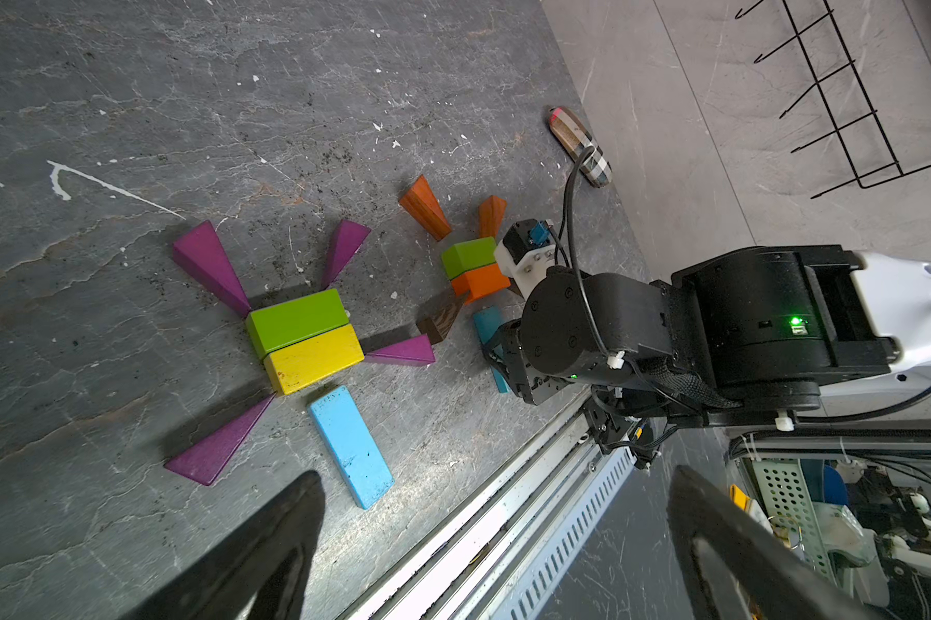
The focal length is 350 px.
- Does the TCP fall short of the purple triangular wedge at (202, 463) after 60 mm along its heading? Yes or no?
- yes
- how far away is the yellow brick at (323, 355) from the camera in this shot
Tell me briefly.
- The depth of the yellow brick at (323, 355) is 257 mm.
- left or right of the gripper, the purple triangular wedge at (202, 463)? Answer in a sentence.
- To line up with the purple triangular wedge at (202, 463), the gripper must shift left.
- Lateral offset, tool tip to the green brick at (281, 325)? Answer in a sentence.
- With respect to the gripper tips, the lateral displacement of the green brick at (281, 325) is 151 mm left.
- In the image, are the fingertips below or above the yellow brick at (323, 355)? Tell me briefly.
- In the image, the fingertips are below the yellow brick at (323, 355).
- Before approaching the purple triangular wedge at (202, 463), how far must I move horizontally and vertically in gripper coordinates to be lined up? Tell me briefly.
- The gripper should go 171 mm left and 85 mm down.
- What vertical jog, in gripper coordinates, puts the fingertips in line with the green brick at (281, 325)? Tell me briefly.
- Move the gripper 40 mm down.
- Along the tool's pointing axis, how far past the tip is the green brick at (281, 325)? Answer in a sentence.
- The forward offset of the green brick at (281, 325) from the gripper's fingertips along the gripper's axis is 148 mm.
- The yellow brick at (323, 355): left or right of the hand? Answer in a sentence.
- Relative to the gripper, the yellow brick at (323, 355) is on the left.
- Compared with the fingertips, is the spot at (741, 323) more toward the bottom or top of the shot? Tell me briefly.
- The spot at (741, 323) is nearer the top of the shot than the fingertips.
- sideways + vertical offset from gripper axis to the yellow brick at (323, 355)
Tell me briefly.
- The gripper should go 128 mm left and 65 mm down.
